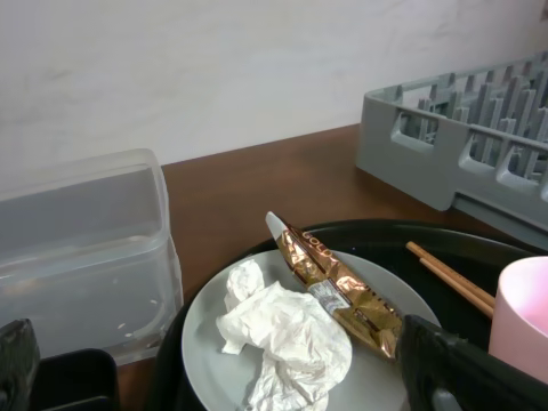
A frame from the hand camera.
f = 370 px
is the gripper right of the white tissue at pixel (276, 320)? no
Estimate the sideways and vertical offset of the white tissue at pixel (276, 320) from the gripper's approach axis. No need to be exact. right: 4 centimetres, down: 12 centimetres
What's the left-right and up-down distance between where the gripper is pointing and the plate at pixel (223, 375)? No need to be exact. right: 0 centimetres, down: 16 centimetres
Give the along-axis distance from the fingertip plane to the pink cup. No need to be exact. 6 centimetres
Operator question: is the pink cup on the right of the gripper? yes
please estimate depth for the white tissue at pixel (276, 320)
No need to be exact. 27 centimetres
